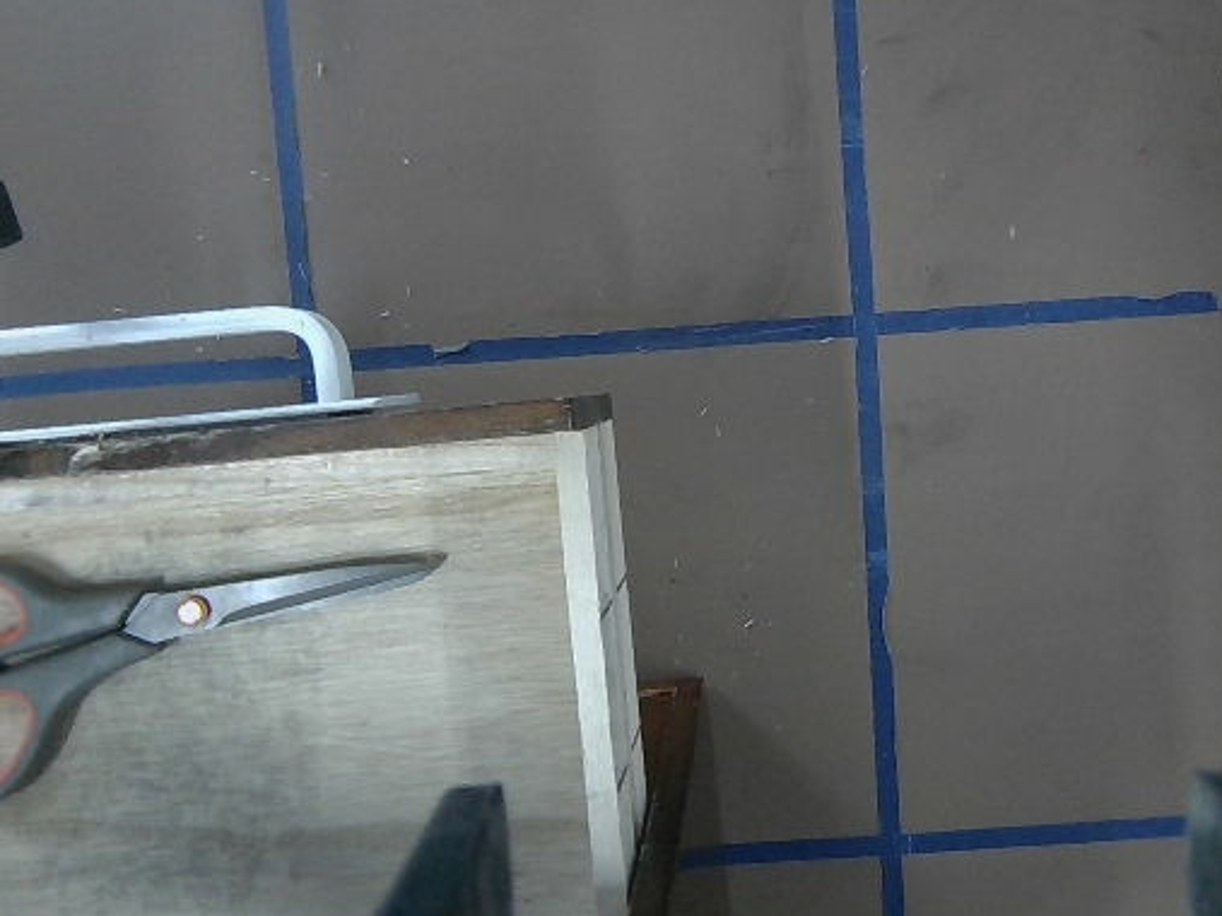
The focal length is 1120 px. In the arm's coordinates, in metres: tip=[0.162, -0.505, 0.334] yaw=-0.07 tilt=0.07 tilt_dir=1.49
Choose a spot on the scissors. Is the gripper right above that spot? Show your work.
Scissors: at (68, 637)
Spot straight below the gripper: (791, 503)
Error right in the picture ~ -0.242 m
Error up in the picture ~ -0.022 m
Picture right, in the arm's axes = (cos(yaw), sin(yaw)) = (cos(-0.07), sin(-0.07)) = (0.998, -0.070)
Picture up, in the arm's axes = (-sin(yaw), cos(yaw)) = (0.070, 0.998)
Move = error right * picture right + error up * picture up = -0.242 * (0.998, -0.070) + (-0.022) * (0.070, 0.998) = (-0.243, -0.005) m
Goal = tip + move = (0.162, -0.505) + (-0.243, -0.005) = (-0.081, -0.510) m
Distance to move = sqrt((-0.243)**2 + (-0.005)**2) = 0.243 m
Lined up (within 0.02 m)? 0.243 >= 0.02, so no
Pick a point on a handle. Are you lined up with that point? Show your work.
Handle: at (32, 700)
Spot straight below the gripper: (791, 503)
Error right in the picture ~ -0.255 m
Error up in the picture ~ -0.043 m
Picture right, in the arm's axes = (cos(yaw), sin(yaw)) = (cos(-0.07), sin(-0.07)) = (0.998, -0.070)
Picture up, in the arm's axes = (-sin(yaw), cos(yaw)) = (0.070, 0.998)
Move = error right * picture right + error up * picture up = -0.255 * (0.998, -0.070) + (-0.043) * (0.070, 0.998) = (-0.258, -0.025) m
Goal = tip + move = (0.162, -0.505) + (-0.258, -0.025) = (-0.096, -0.530) m
Distance to move = sqrt((-0.258)**2 + (-0.025)**2) = 0.259 m
Lined up (within 0.02 m)? 0.259 >= 0.02, so no
